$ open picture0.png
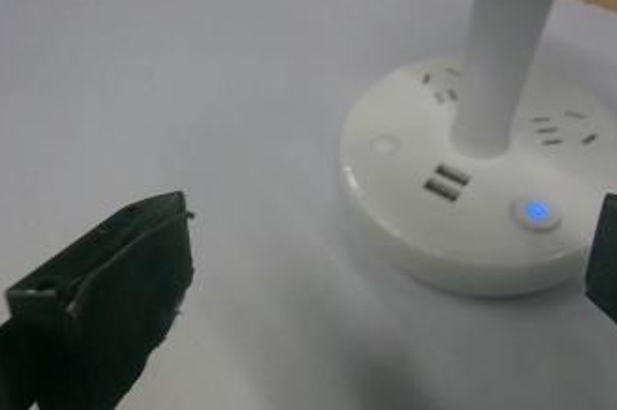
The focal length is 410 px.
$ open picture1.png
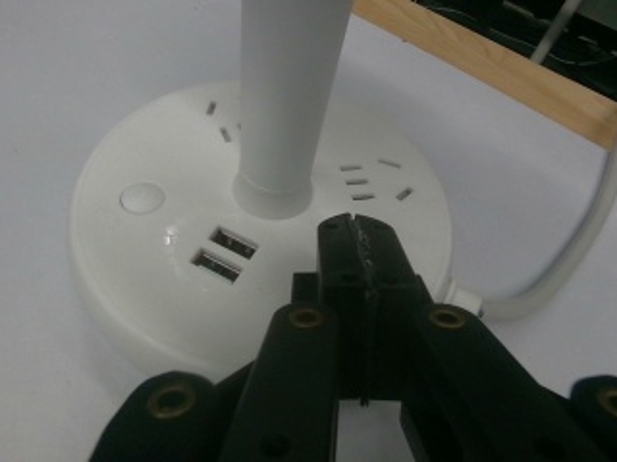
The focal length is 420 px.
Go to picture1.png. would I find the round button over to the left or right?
Left.
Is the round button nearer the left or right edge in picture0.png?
Right.
